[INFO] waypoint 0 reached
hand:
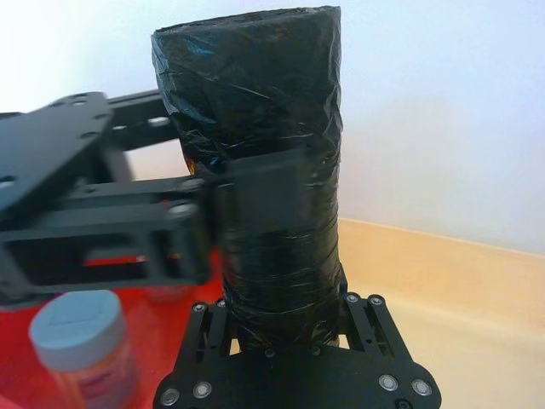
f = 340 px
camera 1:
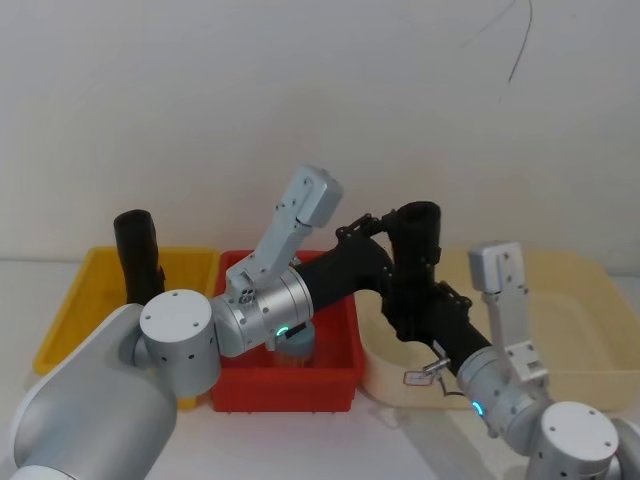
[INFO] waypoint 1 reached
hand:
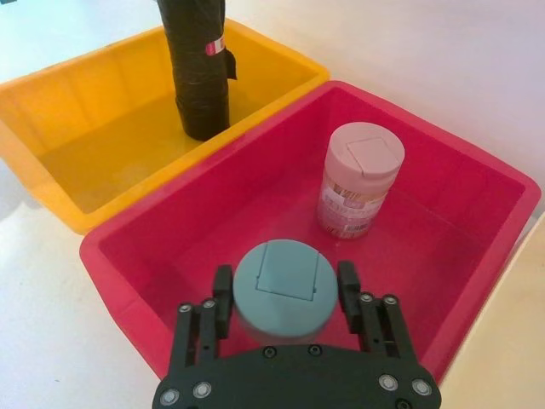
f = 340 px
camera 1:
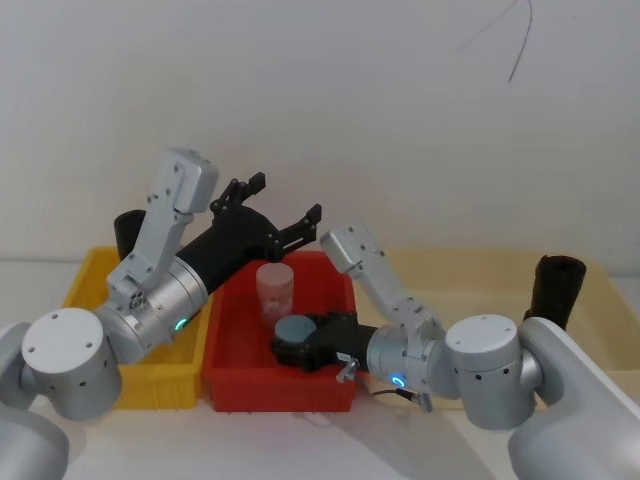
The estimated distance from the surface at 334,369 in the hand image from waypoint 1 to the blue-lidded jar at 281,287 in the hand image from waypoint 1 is 57 mm.
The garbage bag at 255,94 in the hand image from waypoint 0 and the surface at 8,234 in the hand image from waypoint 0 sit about 62 mm from each other.
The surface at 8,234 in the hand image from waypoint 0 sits 67 mm from the camera.
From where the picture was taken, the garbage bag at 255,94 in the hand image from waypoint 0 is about 84 mm away.
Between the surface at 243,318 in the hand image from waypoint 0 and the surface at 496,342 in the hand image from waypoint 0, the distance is 276 mm.
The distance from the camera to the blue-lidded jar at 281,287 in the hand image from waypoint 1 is 158 mm.
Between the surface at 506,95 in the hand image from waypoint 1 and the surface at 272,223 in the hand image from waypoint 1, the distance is 215 mm.
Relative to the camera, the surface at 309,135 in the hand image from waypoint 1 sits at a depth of 292 mm.
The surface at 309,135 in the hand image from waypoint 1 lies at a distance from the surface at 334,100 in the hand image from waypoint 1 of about 36 mm.
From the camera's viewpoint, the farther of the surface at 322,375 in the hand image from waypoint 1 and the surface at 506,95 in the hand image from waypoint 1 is the surface at 506,95 in the hand image from waypoint 1.
